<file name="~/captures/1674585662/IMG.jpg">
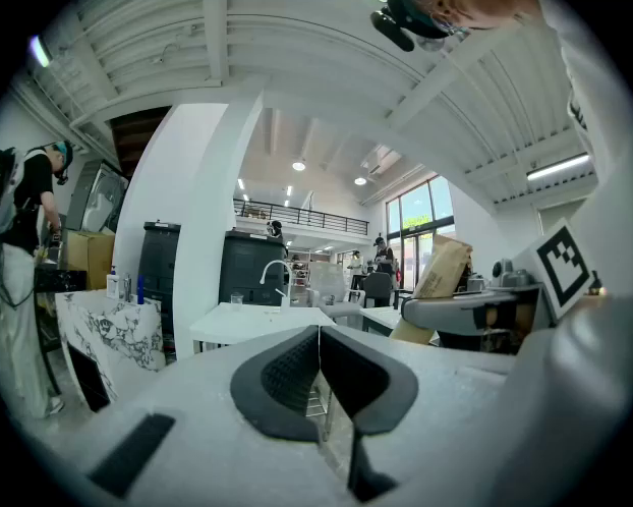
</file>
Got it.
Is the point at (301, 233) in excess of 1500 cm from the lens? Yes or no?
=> no
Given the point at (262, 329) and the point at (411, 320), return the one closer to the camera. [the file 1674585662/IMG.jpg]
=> Looking at the point at (262, 329) and the point at (411, 320), the camera sits closer to the point at (411, 320).
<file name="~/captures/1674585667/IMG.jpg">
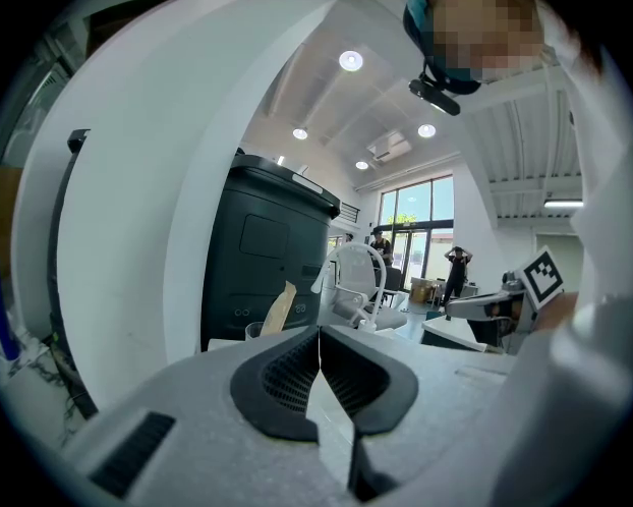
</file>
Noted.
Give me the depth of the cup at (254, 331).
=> The camera sees the cup at (254, 331) at a depth of 33.1 cm.
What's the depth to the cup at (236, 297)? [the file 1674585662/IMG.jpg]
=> Along the camera's viewing axis, the cup at (236, 297) is 91.4 cm out.
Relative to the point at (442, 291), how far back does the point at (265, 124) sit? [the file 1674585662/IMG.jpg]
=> Seen from the camera, the point at (265, 124) lies further off than the point at (442, 291) by about 408.2 cm.
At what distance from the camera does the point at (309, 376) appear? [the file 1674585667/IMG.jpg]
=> The picture puts the point at (309, 376) at a depth of 9.1 cm.
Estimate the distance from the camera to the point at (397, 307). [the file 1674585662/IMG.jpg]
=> The distance between the lens and the point at (397, 307) is 127.3 cm.
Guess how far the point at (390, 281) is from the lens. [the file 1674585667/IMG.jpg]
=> The point at (390, 281) sits 223.2 cm from the camera.
